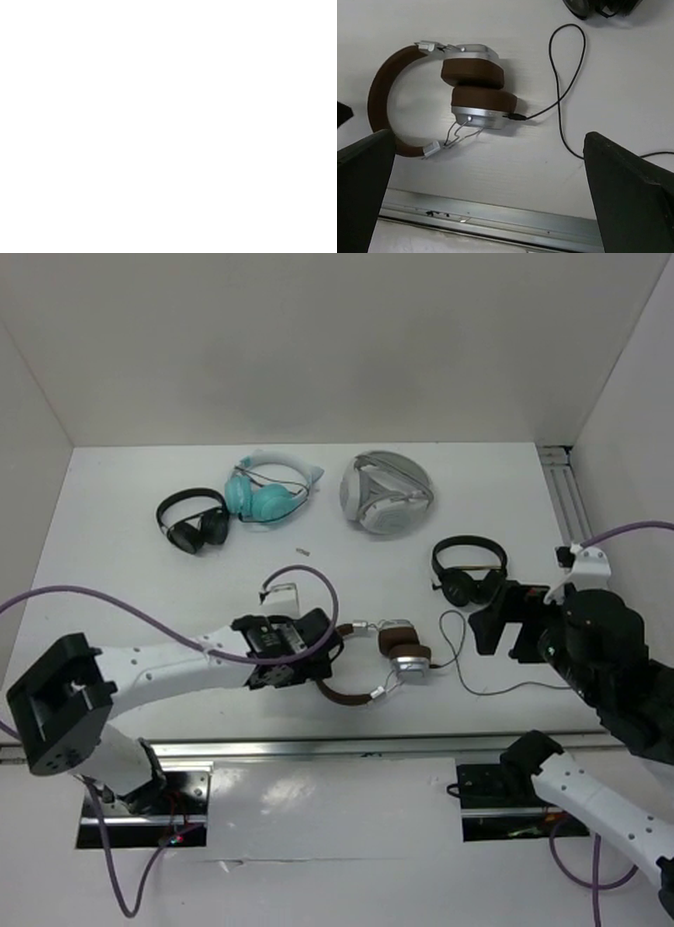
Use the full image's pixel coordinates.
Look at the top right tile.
Q1. Which side would I find the headphones at pixel x=473, y=74 on relative to my fingers, left or right?
A1. left

Q2. fingertips to the headphones at pixel x=473, y=74, forward component along the gripper's pointing direction only, in centimeters?
A2. 18.2

